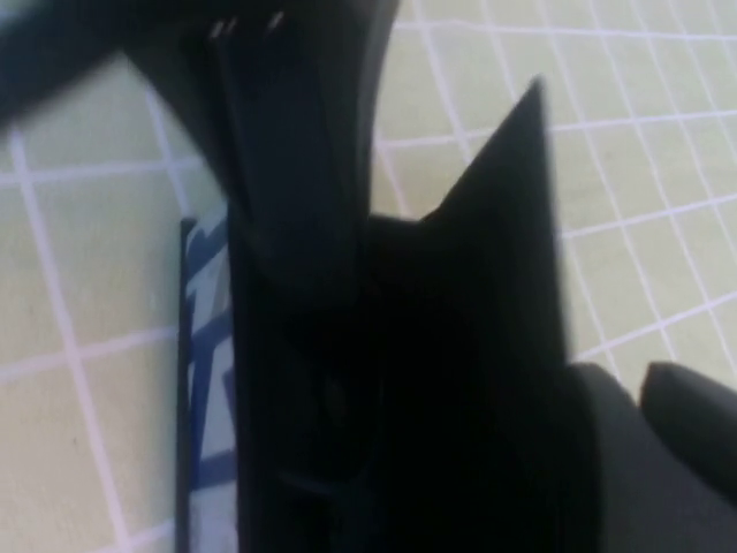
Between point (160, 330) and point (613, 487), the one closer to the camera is point (613, 487).
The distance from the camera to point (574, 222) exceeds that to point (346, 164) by 19 cm.
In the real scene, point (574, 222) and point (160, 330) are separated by 21 cm, point to point.
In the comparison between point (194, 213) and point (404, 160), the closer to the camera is point (194, 213).
